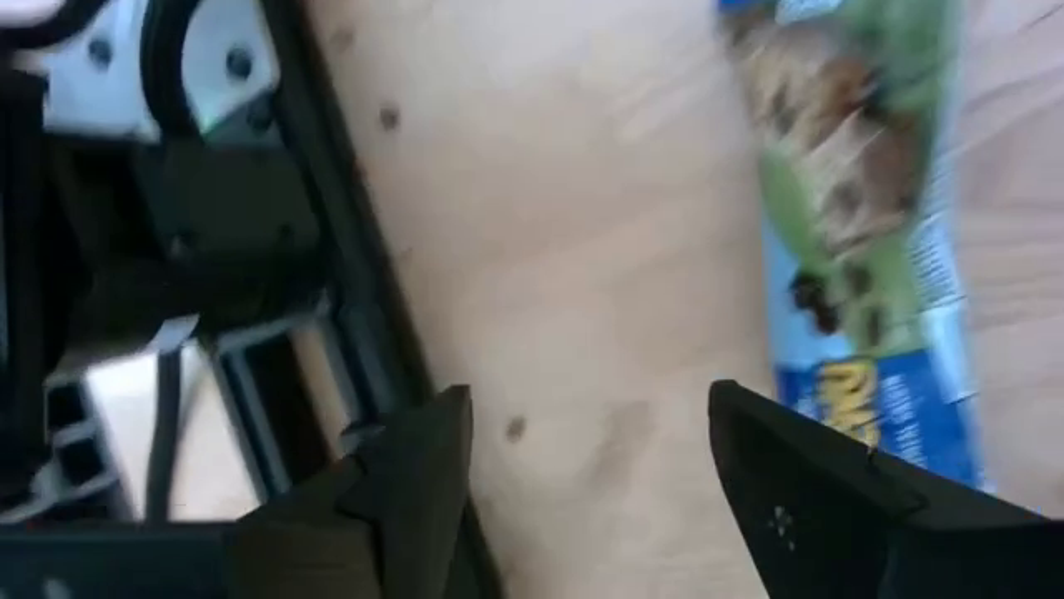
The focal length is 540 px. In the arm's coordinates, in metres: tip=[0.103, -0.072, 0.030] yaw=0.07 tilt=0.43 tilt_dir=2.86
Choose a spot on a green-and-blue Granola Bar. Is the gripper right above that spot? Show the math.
Green-and-blue Granola Bar: pixel (857, 250)
Where the gripper would land: (645, 335)
Offset right in the picture ≈ 0.051 m
Offset up in the picture ≈ 0.027 m
Picture right, in the arm's axes = (cos(yaw), sin(yaw)) = (cos(0.07), sin(0.07)) = (0.998, 0.070)
Picture up, in the arm's axes = (-sin(yaw), cos(yaw)) = (-0.070, 0.998)
Move = offset right × picture right + offset up × picture up = 0.051 × (0.998, 0.070) + 0.027 × (-0.070, 0.998) = (0.049, 0.031) m
Goal = tip + move = (0.103, -0.072) + (0.049, 0.031) = (0.152, -0.041) m
Distance to move = √(0.049² + 0.031²) = 0.058 m
Lined up (within 0.02 m)? 0.058 ≥ 0.02, so no
